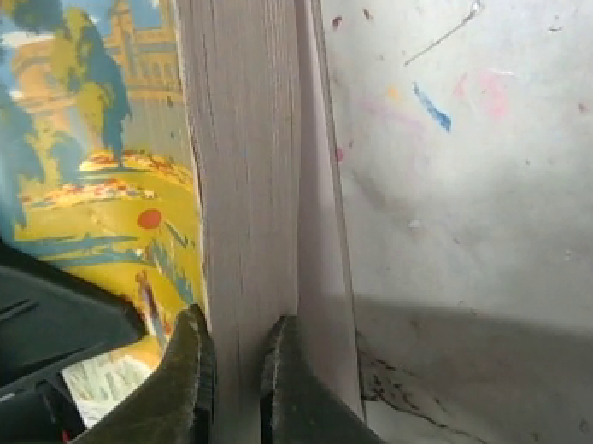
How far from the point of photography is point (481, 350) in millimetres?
123

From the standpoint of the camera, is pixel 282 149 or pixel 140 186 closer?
pixel 282 149

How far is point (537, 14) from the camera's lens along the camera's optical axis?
0.309 ft

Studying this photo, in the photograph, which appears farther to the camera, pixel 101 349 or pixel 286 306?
pixel 101 349

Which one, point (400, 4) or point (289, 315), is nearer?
point (400, 4)

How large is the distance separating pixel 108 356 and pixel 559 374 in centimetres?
14.2

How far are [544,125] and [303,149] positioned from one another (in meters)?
0.060

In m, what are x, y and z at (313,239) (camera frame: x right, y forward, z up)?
(0.004, 0.152, -0.004)

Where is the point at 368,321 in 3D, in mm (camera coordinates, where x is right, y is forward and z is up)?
(16, 150, -22)

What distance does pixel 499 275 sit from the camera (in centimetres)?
11.4

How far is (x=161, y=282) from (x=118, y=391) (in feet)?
0.159

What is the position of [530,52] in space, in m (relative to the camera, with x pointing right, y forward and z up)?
(0.033, 0.097, 0.024)

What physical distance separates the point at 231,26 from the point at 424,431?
0.093 meters

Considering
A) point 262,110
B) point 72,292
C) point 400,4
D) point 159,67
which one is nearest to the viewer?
point 400,4

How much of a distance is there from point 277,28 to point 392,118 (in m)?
0.031

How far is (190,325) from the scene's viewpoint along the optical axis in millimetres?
133

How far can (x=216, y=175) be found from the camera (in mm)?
129

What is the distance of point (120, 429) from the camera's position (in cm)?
8.3

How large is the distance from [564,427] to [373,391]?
53mm

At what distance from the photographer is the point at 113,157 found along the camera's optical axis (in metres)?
0.177

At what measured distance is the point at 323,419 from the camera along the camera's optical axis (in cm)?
8.7

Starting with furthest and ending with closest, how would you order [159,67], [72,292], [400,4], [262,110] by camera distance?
[72,292] > [159,67] > [262,110] > [400,4]

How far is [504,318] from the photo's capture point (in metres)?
0.116
